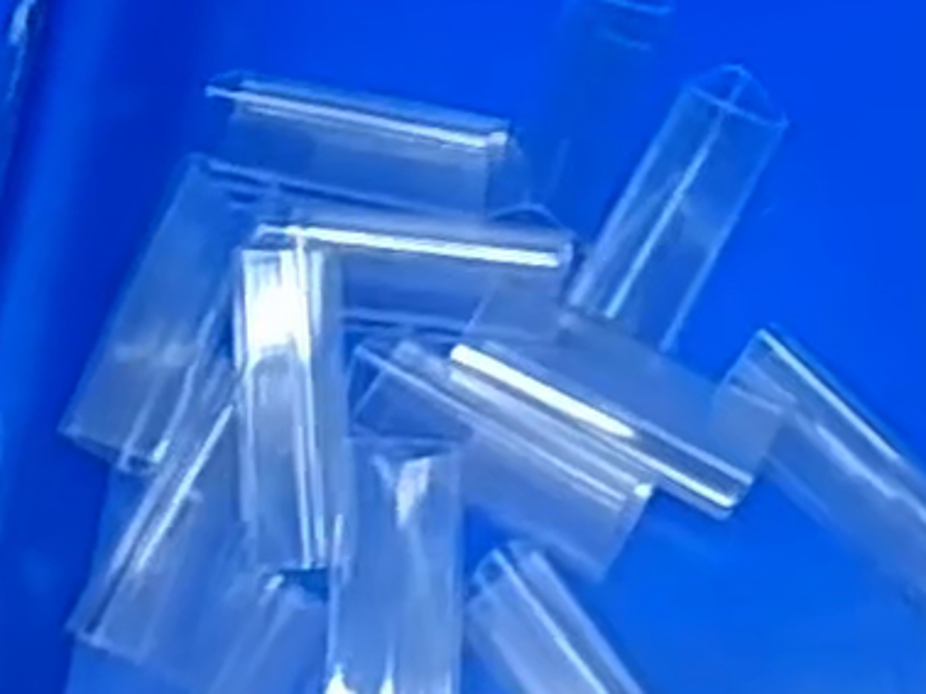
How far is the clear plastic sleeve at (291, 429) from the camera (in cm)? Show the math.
Opposite edges: (285, 243), (299, 574)
True span ≈ 5.6 cm
Span in the image = √((299 - 285)² + (574 - 243)²) = 331 px
Focal length ≈ 1710 px
Distance = focal length × true span / span in the image = 1710 × 5.6 / 331 = 28.9 cm
